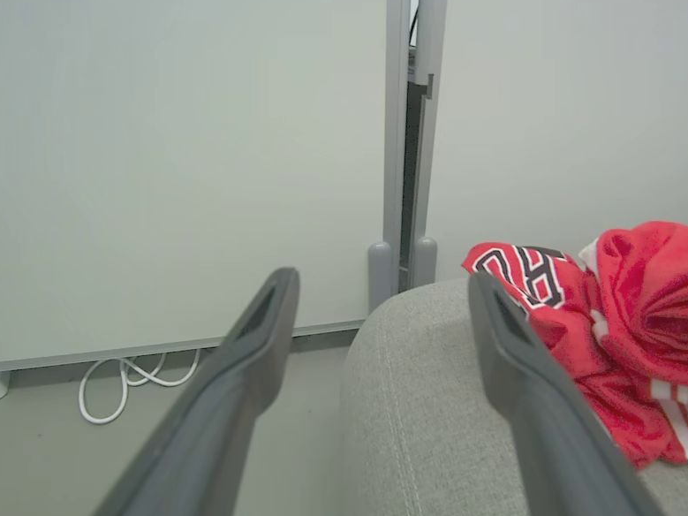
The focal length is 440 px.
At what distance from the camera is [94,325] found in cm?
72.6

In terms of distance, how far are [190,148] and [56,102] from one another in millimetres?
159

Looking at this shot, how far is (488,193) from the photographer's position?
2.244 feet

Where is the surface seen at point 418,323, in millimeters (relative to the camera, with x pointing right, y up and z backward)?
(65, -59, -379)

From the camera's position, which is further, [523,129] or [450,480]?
[523,129]

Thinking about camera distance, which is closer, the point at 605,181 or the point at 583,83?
the point at 583,83

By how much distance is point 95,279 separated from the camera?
0.68m

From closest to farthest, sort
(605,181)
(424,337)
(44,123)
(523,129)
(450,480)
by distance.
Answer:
(450,480) < (424,337) < (44,123) < (523,129) < (605,181)

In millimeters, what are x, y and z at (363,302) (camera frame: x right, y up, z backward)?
(35, -80, -776)

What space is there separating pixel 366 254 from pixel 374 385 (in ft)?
1.28

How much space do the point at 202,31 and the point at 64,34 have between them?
0.499ft

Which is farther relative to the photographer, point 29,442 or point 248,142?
point 29,442

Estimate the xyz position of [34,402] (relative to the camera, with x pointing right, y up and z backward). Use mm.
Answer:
(-526, -246, -766)

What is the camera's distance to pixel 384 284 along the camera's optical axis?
75.2 cm

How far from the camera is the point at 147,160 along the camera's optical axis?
599 millimetres

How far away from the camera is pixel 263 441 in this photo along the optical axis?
0.68 metres

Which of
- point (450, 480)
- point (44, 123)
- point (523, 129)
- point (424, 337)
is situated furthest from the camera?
point (523, 129)

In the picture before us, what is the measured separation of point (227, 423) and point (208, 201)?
60.4cm

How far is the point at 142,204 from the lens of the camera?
2.068ft

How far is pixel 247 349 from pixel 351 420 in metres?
0.30

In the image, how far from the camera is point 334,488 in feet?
2.00

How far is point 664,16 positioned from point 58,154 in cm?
84.6

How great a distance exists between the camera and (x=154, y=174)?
2.004 ft
